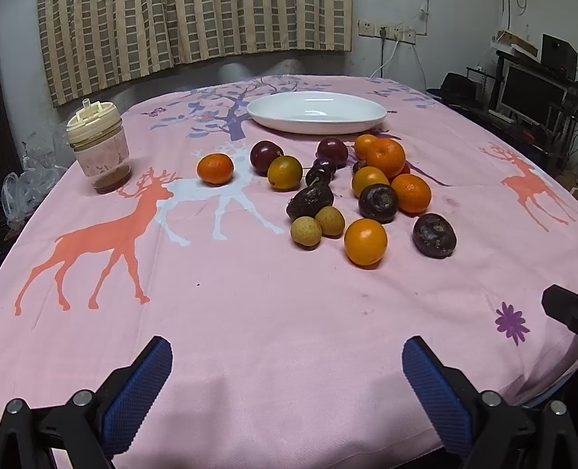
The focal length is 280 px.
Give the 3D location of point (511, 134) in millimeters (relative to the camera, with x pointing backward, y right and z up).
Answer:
(-848, 930, 451)

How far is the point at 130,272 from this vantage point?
8.59 inches

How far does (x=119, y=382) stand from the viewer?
0.068 meters

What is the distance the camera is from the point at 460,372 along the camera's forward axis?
0.074 meters

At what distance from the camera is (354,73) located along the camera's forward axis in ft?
4.084

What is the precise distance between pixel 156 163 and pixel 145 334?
29.7cm

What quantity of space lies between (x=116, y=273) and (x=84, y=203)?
187 mm

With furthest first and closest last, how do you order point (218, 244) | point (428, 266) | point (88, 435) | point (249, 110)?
1. point (249, 110)
2. point (218, 244)
3. point (428, 266)
4. point (88, 435)

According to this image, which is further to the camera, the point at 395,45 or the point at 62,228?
the point at 395,45

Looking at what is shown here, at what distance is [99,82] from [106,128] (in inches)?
41.13

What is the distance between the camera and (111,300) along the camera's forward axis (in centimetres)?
19.3

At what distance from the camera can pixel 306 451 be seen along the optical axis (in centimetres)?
10.9

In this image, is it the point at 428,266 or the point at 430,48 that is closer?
the point at 428,266

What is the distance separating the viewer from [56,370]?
139 millimetres

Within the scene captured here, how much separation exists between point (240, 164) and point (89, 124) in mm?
217

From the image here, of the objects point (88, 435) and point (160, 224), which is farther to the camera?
point (160, 224)

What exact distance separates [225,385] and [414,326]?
12.4 centimetres

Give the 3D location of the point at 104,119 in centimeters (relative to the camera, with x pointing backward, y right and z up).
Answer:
(-28.8, -23.8, 15.7)

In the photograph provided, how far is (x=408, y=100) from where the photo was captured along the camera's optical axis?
641mm

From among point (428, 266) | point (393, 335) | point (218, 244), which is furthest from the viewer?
point (218, 244)

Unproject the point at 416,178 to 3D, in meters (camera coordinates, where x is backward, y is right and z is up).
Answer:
(-0.264, 0.131, 0.060)

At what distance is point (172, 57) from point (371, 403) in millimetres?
1249

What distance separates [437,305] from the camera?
0.175 meters
